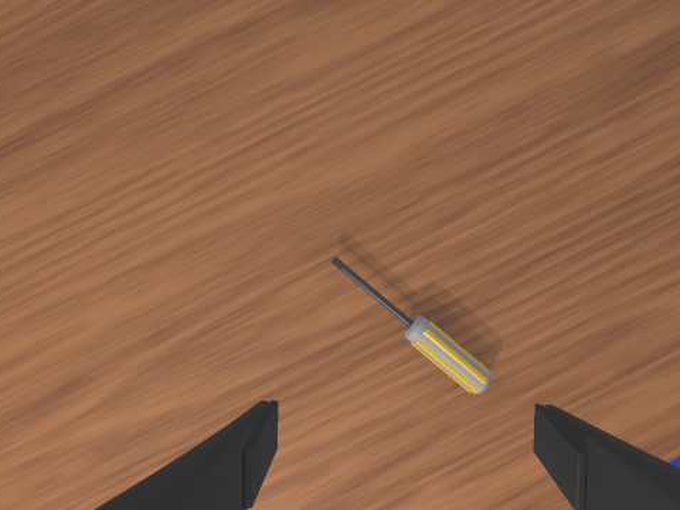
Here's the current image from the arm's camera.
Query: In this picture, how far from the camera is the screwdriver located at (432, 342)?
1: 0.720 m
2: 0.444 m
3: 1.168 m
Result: 2
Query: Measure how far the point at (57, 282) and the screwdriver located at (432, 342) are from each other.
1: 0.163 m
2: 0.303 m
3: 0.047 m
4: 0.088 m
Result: 2
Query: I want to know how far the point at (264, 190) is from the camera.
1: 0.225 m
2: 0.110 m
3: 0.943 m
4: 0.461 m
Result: 4
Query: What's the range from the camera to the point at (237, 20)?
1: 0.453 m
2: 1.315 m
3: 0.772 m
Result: 1
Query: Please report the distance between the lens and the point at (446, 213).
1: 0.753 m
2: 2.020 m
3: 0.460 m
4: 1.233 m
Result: 3
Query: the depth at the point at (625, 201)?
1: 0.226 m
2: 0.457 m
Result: 2
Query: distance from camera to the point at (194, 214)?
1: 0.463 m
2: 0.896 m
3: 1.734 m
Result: 1
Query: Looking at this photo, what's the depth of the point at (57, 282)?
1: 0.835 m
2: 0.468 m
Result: 2
